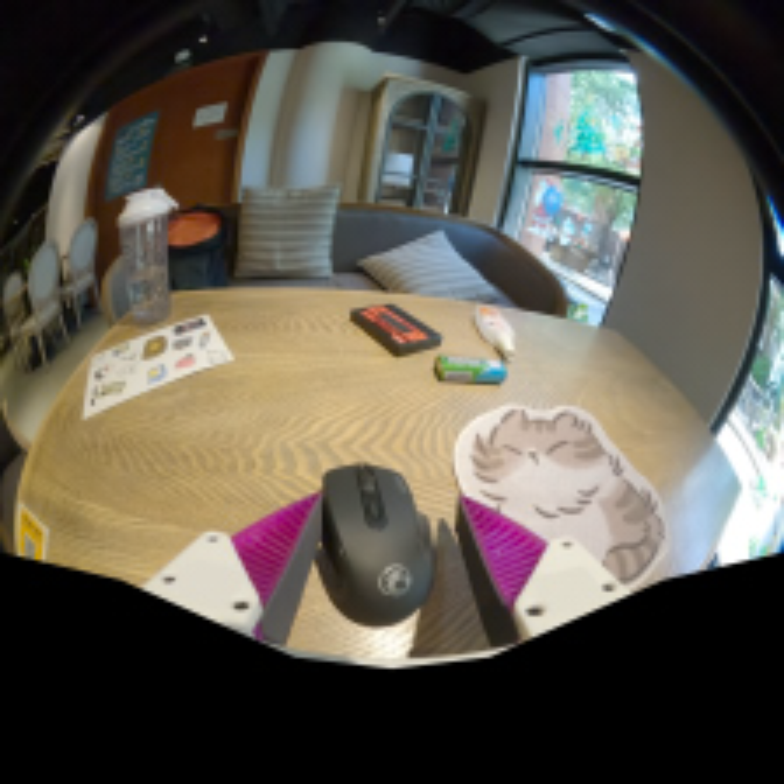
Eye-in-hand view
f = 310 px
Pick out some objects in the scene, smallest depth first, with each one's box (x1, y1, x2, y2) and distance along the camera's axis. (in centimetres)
- cat-shaped mouse pad: [455, 406, 672, 592], 26.2 cm
- green cylindrical package: [434, 354, 508, 385], 35.3 cm
- black and red box: [350, 304, 441, 357], 41.0 cm
- white tube: [476, 304, 514, 360], 45.0 cm
- black trash bin: [168, 206, 228, 290], 88.2 cm
- striped pillow: [234, 186, 340, 276], 108.1 cm
- striped pillow: [357, 231, 497, 301], 117.8 cm

